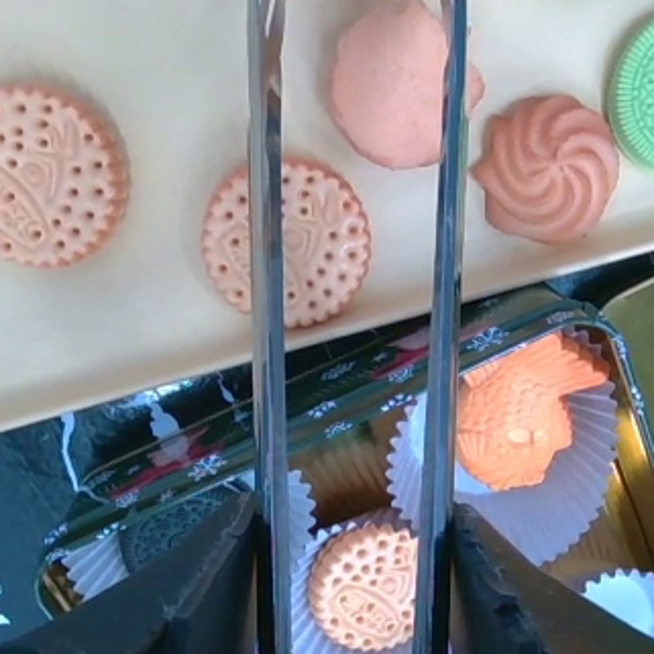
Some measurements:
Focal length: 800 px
After a horizontal flip of the picture, would the swirl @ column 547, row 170 sit further to the right or left than the orange cookie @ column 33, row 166?
left
In a horizontally mirrored copy of this shot, the swirl sits on which side of the orange cookie, left or right?
left
